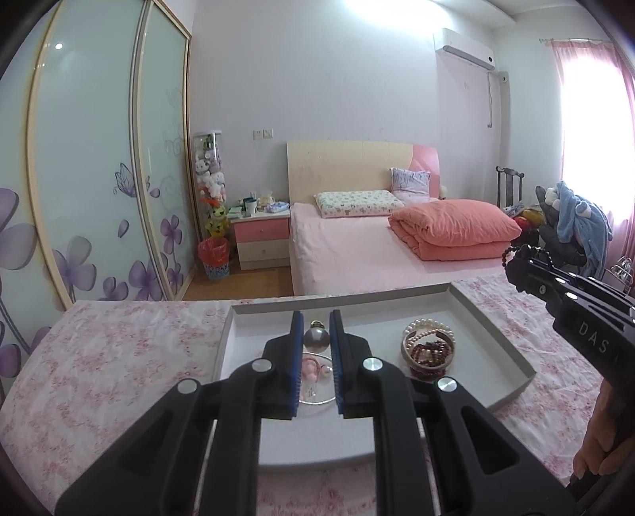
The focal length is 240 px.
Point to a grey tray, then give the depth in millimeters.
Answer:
[492, 334], 241 millimeters

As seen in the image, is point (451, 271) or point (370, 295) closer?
point (370, 295)

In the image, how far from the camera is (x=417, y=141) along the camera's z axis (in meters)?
2.085

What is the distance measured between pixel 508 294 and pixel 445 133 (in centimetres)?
243.5

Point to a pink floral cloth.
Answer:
(103, 357)

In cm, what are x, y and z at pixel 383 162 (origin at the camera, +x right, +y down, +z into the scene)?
(61.8, -88.5, 206.1)

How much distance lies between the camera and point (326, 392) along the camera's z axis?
220 mm

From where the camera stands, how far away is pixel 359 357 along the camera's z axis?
3.23 inches

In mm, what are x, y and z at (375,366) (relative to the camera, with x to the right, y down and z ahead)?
(19, 36, 74)

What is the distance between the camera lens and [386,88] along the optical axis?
5.996 ft

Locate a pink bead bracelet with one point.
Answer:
(314, 367)

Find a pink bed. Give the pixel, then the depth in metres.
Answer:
(381, 246), 1.317 metres

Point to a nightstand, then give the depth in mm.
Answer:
(262, 234), 1895 mm

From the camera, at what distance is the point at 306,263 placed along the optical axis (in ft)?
3.860

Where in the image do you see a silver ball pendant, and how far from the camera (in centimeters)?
(316, 338), 12.0 centimeters

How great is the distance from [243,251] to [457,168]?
2379 millimetres

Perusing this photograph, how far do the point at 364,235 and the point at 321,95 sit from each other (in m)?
1.375

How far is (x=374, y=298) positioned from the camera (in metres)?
0.330

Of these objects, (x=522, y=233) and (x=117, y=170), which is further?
(x=522, y=233)

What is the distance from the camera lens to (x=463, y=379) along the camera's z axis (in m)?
0.213

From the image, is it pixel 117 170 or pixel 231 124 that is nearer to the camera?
pixel 117 170

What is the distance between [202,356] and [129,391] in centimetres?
11.1

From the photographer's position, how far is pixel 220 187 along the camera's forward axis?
1866 millimetres
